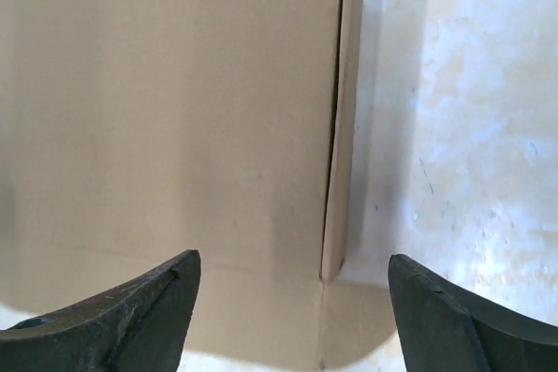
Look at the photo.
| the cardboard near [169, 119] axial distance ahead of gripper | 11 centimeters |
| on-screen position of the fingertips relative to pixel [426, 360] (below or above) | above |
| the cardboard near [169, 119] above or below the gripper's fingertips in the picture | above |
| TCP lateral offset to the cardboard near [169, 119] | 7 centimeters to the left |
